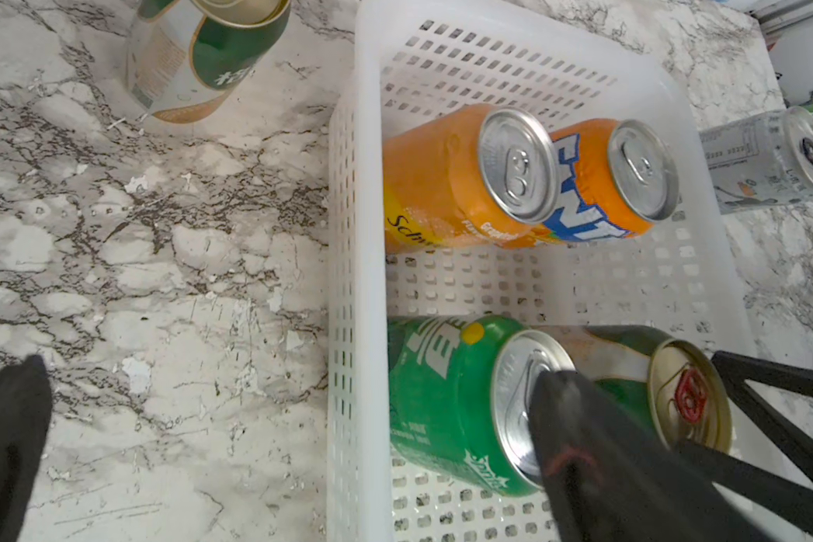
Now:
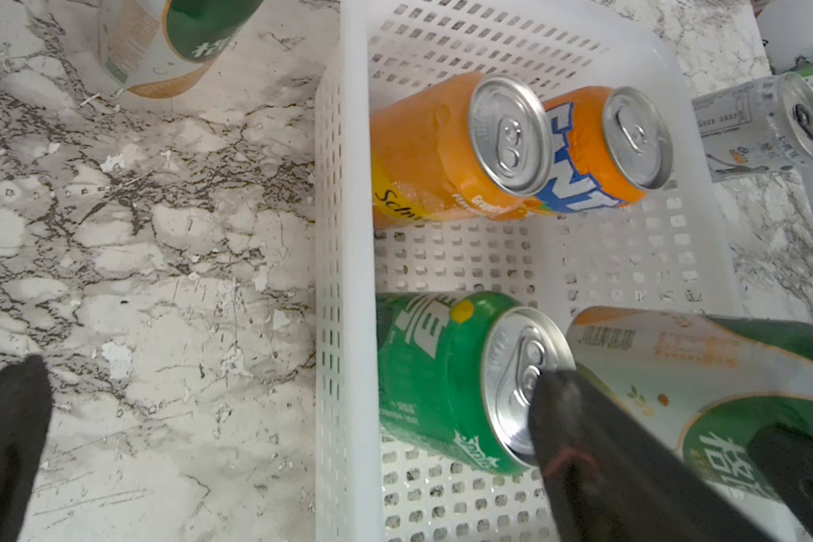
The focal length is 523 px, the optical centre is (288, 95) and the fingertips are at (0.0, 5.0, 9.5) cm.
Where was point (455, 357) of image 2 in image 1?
[465, 378]
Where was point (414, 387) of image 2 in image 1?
[425, 408]
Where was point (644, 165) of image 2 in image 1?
[650, 197]
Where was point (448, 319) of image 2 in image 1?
[458, 341]
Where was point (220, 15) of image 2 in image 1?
[242, 47]
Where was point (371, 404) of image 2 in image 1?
[382, 420]
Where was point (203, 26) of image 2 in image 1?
[226, 57]
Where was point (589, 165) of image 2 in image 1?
[595, 195]
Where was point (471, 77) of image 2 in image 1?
[481, 107]
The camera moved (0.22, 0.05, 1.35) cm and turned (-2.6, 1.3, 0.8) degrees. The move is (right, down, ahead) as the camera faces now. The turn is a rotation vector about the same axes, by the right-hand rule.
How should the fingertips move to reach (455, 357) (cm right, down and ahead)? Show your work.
Match in image 1: (465, 378)
Lens distortion: small, but non-square pixels can throw off triangulation
Depth ≈ 20.4 cm
Right of the camera ≈ 6.5 cm
Down from the camera ≈ 9.6 cm
Offset = (right, down, depth) - fingertips = (6.5, 9.6, 20.4) - (0.0, 5.0, 9.5) = (6.5, 4.6, 10.9) cm
Between the fingers? no
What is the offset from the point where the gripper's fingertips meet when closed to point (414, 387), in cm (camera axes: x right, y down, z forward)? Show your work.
Match in image 1: (425, 408)
Lens distortion: small, but non-square pixels can throw off triangulation
Depth ≈ 21.7 cm
Right of the camera ≈ 5.2 cm
Down from the camera ≈ 11.3 cm
Offset = (right, down, depth) - fingertips = (5.2, 11.3, 21.7) - (0.0, 5.0, 9.5) = (5.2, 6.3, 12.2) cm
Between the fingers? no
